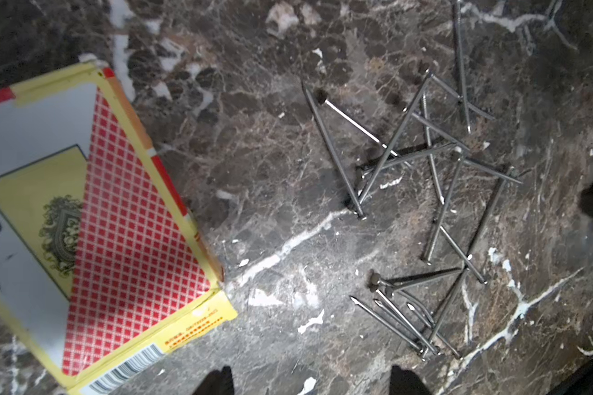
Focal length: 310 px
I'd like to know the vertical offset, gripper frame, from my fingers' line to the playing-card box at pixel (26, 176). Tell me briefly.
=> Looks like 0.053 metres up.
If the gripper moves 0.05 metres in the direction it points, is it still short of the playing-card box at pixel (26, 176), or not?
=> no
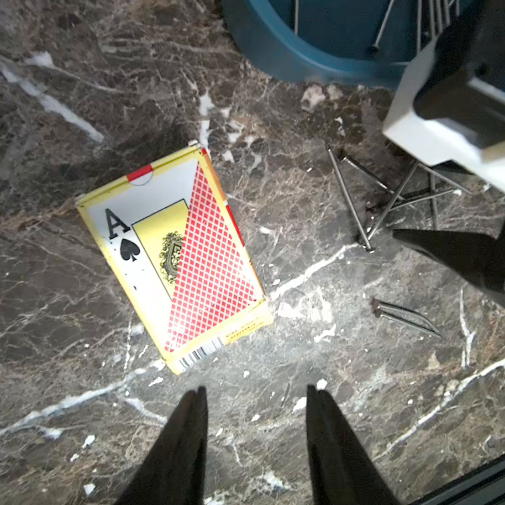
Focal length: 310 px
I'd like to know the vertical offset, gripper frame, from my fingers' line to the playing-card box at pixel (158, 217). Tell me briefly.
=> Looks like 0.023 metres up.
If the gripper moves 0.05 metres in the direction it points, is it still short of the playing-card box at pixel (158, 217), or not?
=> yes
